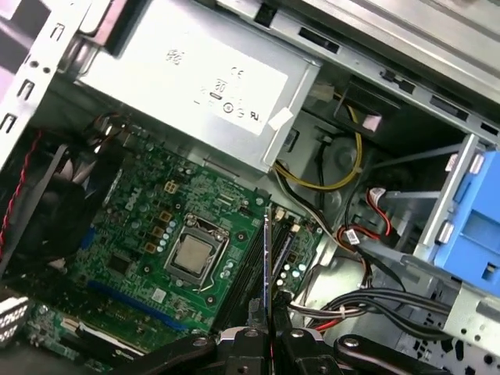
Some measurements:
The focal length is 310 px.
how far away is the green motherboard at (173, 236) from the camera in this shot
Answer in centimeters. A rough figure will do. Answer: 33 centimeters or so.
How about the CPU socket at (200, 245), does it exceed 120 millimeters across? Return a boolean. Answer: false
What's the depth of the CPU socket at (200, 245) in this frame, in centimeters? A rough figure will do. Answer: Maybe 33 centimeters.
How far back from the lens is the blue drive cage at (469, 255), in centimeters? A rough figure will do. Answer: The camera is 19 centimeters from the blue drive cage at (469, 255).
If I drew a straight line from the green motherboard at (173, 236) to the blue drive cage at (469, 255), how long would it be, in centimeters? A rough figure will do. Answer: It's about 26 centimeters.
